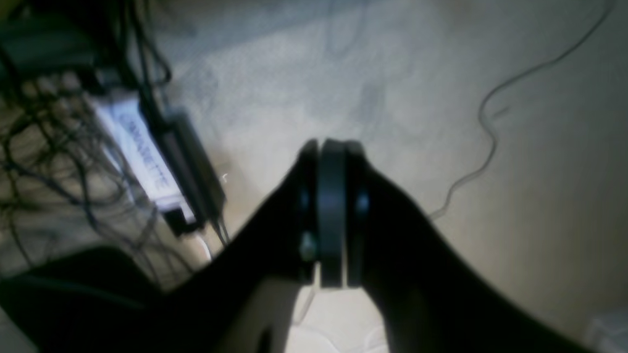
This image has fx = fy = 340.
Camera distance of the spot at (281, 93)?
The camera sees the spot at (281, 93) at a depth of 10.3 inches.

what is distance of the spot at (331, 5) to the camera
The spot at (331, 5) sits 9.5 inches from the camera.

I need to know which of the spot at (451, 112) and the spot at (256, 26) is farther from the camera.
For the spot at (451, 112) versus the spot at (256, 26), the deeper object is the spot at (451, 112).

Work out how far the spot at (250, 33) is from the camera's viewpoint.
The range from the camera to the spot at (250, 33) is 9.5 inches.

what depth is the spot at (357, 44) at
Looking through the camera, the spot at (357, 44) is about 10.0 inches away.

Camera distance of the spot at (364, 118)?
From the lens, the spot at (364, 118) is about 10.9 inches away.

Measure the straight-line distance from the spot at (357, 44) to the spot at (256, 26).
The distance from the spot at (357, 44) to the spot at (256, 26) is 2.9 inches.

